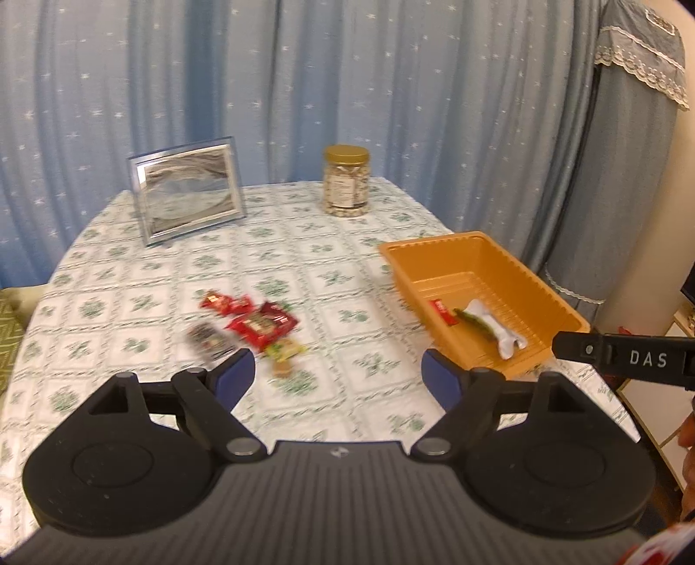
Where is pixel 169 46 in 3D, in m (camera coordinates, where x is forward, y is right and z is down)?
(0.571, -0.419, -0.566)

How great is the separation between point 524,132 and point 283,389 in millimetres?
1293

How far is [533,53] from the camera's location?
863 mm

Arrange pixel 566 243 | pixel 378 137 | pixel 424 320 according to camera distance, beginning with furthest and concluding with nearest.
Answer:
pixel 566 243 → pixel 378 137 → pixel 424 320

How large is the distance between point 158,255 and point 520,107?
1.310 meters

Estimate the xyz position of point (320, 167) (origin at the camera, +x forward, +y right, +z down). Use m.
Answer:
(0.913, -0.053, -0.316)

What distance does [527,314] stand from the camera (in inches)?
16.94

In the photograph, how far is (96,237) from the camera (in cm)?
56.6

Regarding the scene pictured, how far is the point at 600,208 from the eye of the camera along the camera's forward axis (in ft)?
3.044

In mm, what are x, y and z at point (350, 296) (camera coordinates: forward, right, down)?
(477, 17, 31)

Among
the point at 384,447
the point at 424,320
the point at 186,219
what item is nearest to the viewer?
the point at 384,447

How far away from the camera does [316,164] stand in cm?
90.7

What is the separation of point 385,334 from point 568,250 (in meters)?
1.163

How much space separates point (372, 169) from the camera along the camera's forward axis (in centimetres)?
92.1

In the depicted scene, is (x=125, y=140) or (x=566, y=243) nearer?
(x=125, y=140)

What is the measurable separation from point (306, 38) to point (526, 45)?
851mm

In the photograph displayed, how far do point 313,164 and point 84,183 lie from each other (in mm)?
685

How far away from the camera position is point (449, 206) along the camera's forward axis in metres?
1.085

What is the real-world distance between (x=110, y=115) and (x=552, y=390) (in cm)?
95.5

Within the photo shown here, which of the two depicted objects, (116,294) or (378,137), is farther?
(378,137)

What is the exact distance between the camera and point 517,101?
38.90 inches

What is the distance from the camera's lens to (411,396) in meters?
0.339

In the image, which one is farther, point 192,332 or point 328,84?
point 328,84
